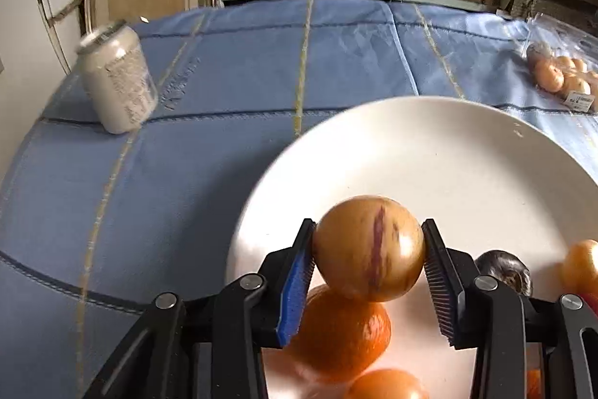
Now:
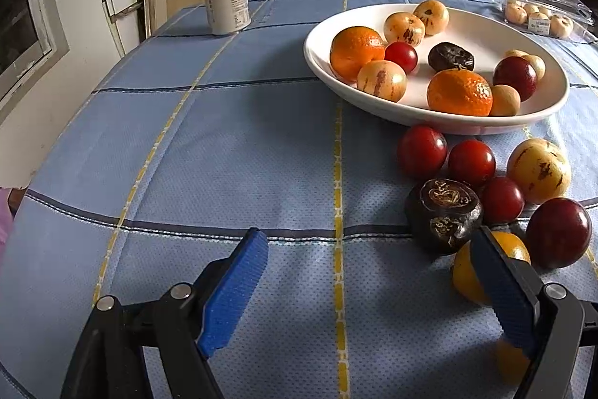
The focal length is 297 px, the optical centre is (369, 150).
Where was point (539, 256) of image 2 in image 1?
out of view
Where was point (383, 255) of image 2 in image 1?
out of view
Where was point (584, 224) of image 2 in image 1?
out of view
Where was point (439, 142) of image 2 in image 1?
out of view
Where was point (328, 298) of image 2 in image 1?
out of view
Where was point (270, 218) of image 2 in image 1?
out of view
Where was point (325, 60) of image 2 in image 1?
hidden
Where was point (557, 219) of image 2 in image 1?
out of view
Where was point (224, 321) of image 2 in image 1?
on the gripper
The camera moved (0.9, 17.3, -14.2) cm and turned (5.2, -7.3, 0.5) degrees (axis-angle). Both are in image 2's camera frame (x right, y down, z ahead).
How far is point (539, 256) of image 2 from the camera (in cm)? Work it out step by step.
In image 1: out of view, so can't triangulate
Depth ≈ 13.6 cm
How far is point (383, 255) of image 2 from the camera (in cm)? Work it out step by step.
In image 1: out of view, so can't triangulate
Depth ≈ 15.1 cm
